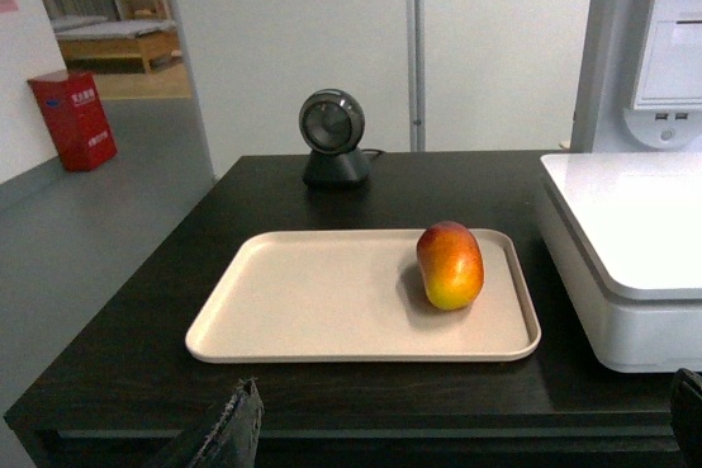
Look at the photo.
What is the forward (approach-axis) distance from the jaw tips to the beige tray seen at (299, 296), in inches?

about 13.5in

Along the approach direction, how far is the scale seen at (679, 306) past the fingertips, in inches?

about 8.4in

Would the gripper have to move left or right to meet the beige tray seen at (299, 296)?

left

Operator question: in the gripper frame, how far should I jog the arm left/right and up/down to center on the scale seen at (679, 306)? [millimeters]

right 174mm, down 128mm

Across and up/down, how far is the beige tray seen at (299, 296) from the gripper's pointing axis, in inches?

left 4.7in, down 8.0in

